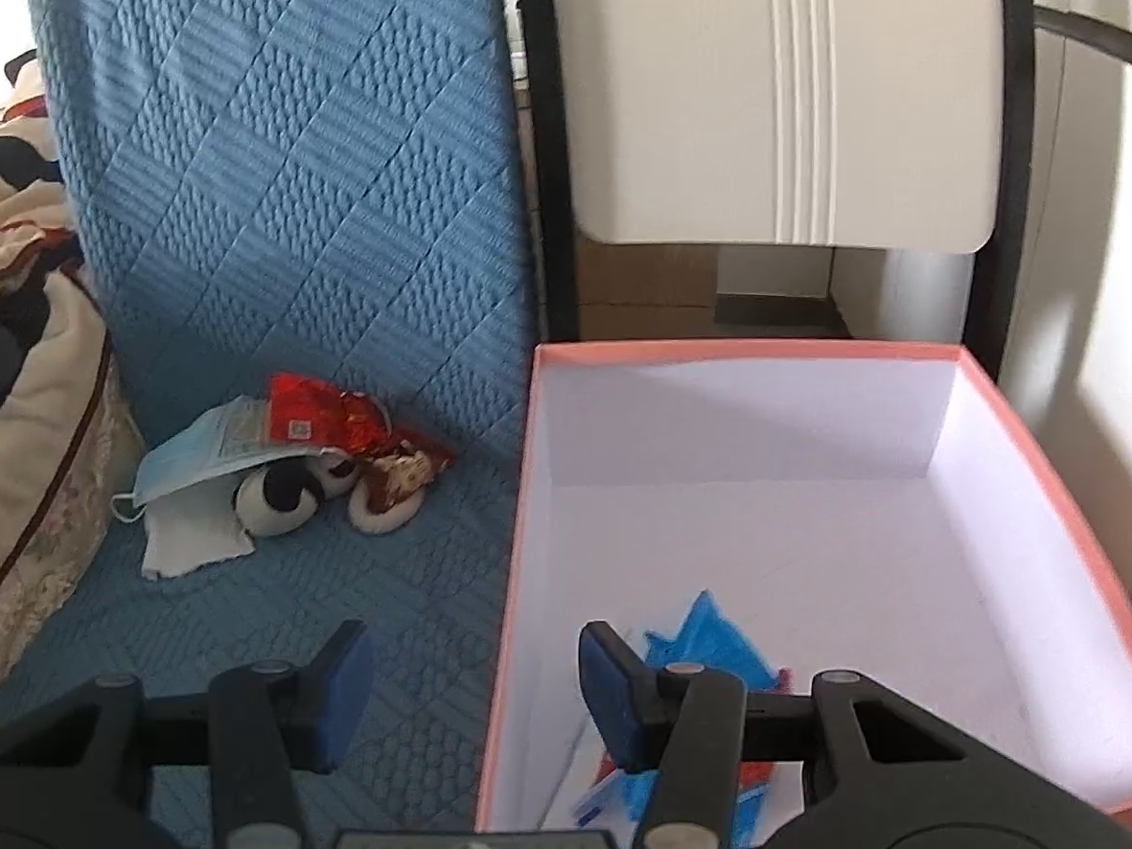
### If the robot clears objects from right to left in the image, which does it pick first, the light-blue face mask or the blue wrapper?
the blue wrapper

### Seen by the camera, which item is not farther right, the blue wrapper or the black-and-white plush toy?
the black-and-white plush toy

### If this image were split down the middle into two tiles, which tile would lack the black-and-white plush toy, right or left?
right

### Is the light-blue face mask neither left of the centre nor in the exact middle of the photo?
no

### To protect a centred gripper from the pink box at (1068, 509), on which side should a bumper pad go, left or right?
right

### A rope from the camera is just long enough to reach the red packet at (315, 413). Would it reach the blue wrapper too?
yes

